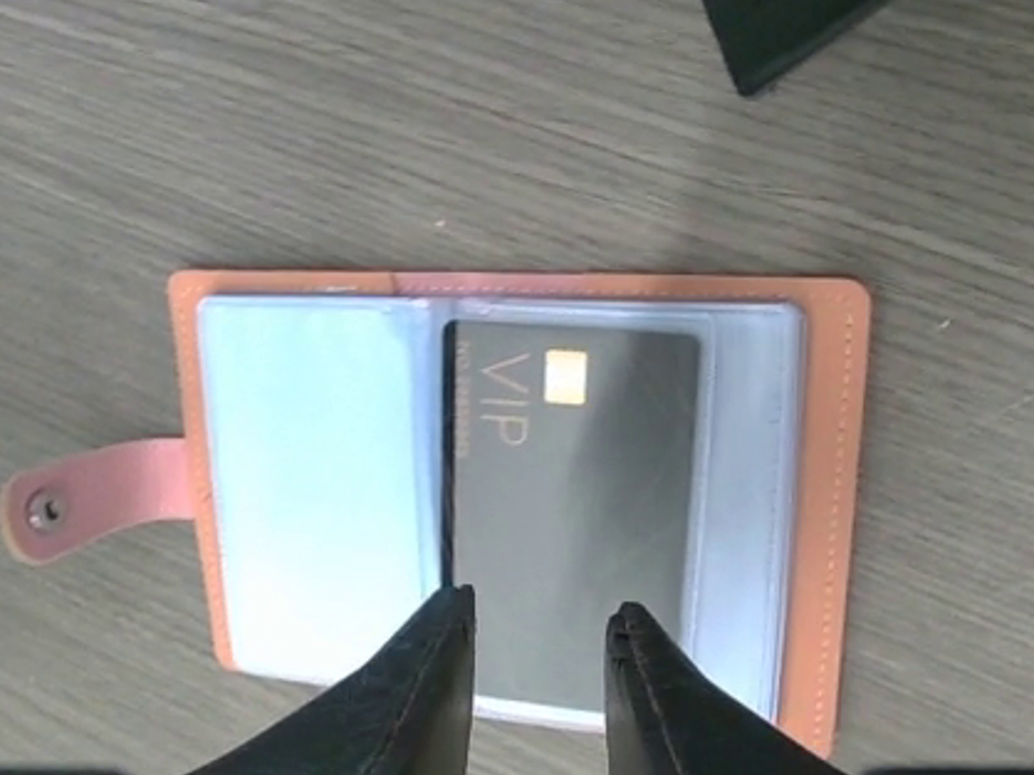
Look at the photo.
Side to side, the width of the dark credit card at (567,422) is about 0.05 metres.
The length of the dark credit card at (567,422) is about 0.08 metres.
